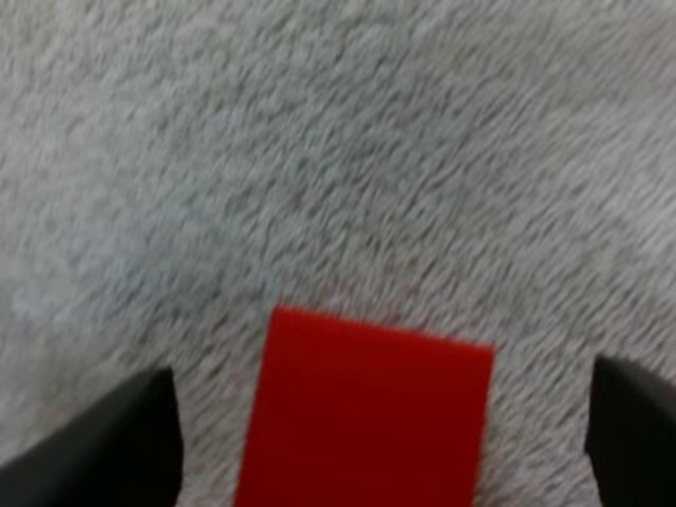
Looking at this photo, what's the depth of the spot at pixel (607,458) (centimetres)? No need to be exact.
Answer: 11 centimetres, roughly.
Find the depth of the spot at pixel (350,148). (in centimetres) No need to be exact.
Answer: The depth is 16 centimetres.
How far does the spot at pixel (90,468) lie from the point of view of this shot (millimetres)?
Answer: Maybe 72 millimetres.
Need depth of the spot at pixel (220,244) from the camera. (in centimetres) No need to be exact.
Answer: I'd say 16 centimetres.
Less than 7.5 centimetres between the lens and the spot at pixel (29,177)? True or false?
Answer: False
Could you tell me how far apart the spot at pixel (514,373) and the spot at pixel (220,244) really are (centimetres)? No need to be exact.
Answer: Roughly 8 centimetres in a straight line.
